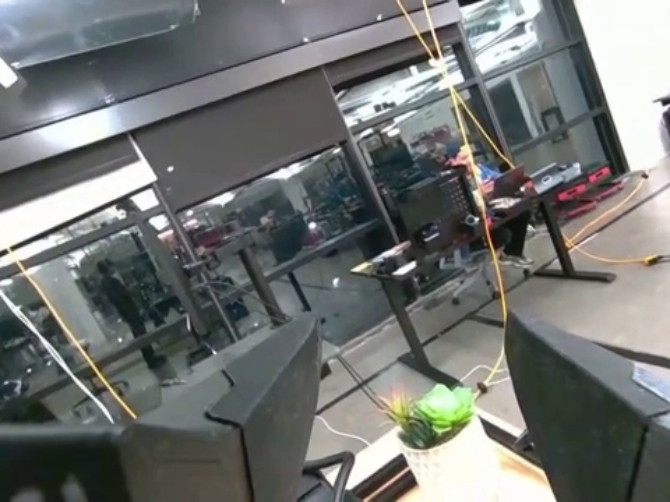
the spot at pixel (639, 64) depth estimate (meters):
4.64
depth to the spot at pixel (415, 261) (meters):
2.71
greater camera distance (the spot at pixel (360, 89), the spot at pixel (25, 159)):
spot at pixel (360, 89)
the spot at pixel (197, 180) distance to camera (meters):
3.60
the spot at pixel (614, 31) camera distance (meters):
4.58
direct distance the spot at pixel (197, 180)–the spot at pixel (614, 31) (meters):
4.56
the spot at pixel (508, 42) depth (meters):
4.68
